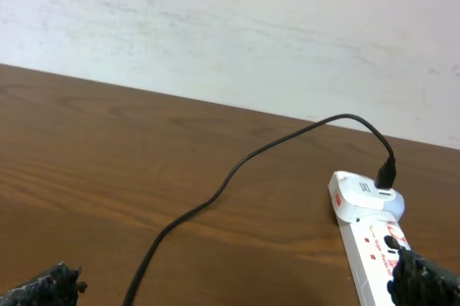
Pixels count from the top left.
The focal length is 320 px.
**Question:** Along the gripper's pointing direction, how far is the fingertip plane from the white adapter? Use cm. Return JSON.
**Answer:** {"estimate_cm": 21.4}

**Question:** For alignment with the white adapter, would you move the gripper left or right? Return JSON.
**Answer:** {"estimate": "right"}

